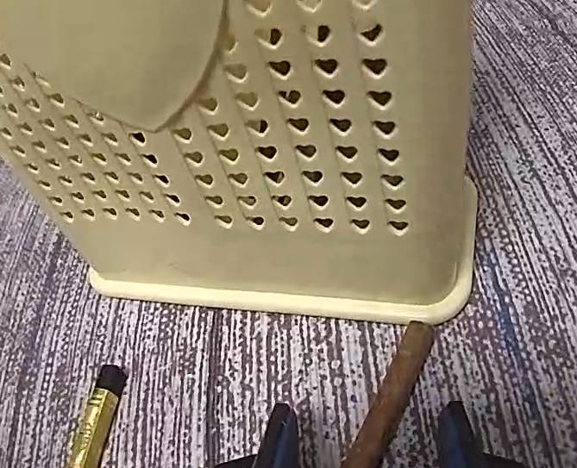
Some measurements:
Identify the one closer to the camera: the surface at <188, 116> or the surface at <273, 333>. the surface at <188, 116>
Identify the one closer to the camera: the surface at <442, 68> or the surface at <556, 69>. the surface at <442, 68>
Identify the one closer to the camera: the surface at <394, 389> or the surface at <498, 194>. the surface at <394, 389>
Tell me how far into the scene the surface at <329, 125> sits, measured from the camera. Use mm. 103 millimeters
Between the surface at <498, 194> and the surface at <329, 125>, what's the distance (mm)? 92 millimeters
